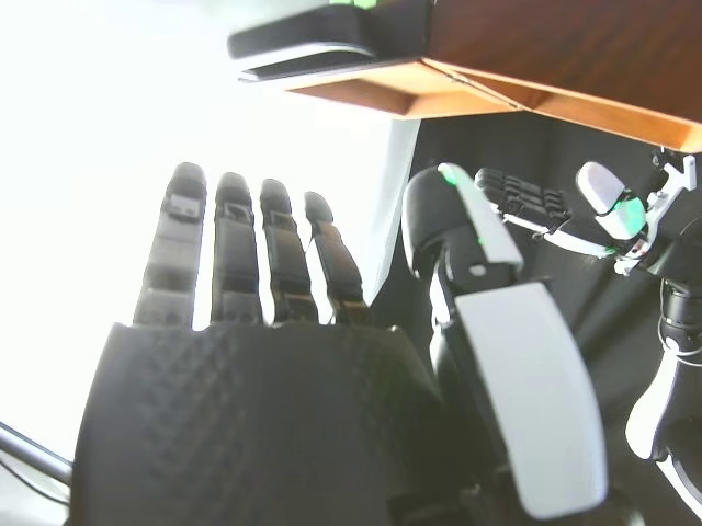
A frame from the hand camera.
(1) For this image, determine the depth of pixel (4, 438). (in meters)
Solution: 0.346 meters
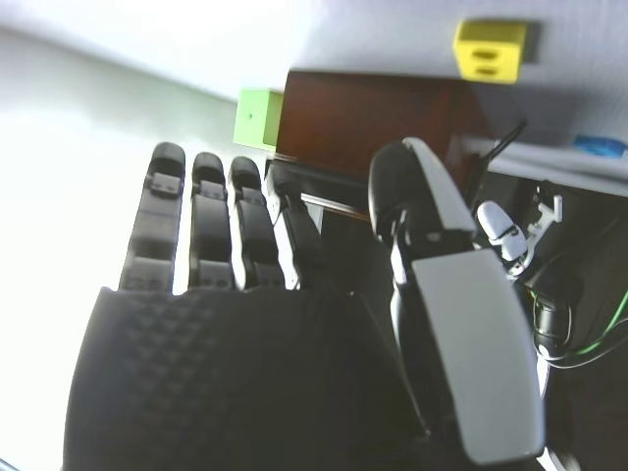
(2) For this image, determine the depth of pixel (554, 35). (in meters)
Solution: 0.104 meters
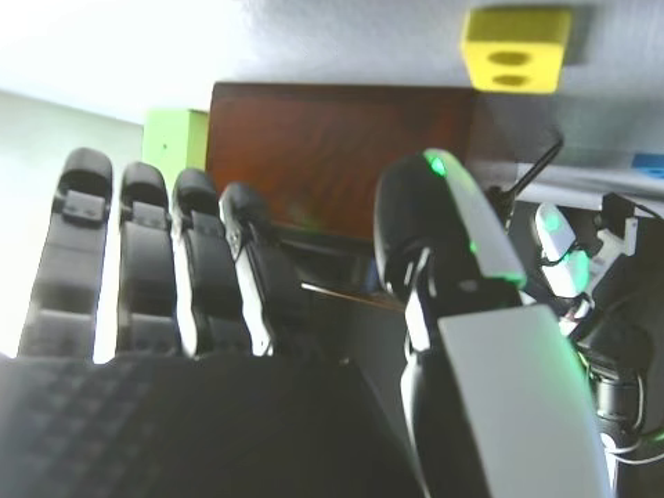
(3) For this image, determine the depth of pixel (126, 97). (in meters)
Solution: 0.294 meters
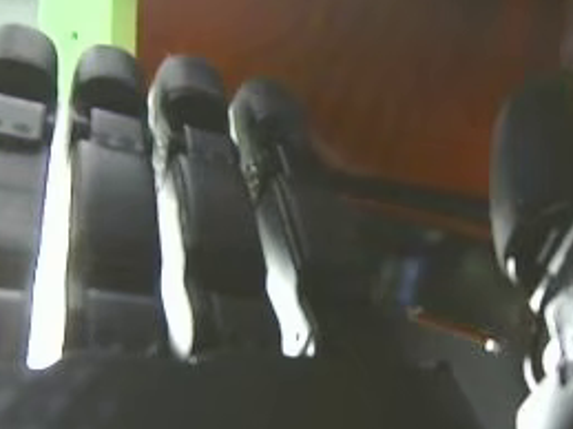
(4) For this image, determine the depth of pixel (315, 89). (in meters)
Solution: 0.188 meters
